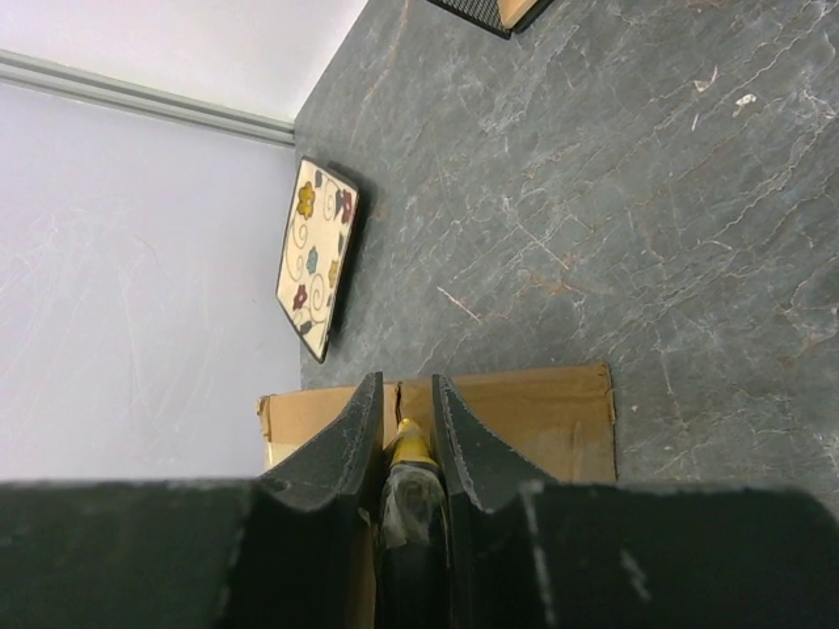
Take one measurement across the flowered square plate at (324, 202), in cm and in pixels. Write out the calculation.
Real span ≈ 21.2 cm
Edges: (297, 332), (331, 172)
Span in the image = √((331 − 297)² + (332 − 172)²) = 164 px
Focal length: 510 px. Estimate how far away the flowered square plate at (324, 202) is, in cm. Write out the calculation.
Distance from the camera = focal length × real span / span in the image = 510 × 21.2 / 164 = 65.9 cm
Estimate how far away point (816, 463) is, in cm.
20.1
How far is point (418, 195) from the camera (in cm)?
47.0
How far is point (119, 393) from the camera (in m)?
0.659
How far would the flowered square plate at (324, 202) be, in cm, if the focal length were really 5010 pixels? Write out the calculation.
Distance from the camera = focal length × real span / span in the image = 5010 × 21.2 / 164 = 647.6 cm
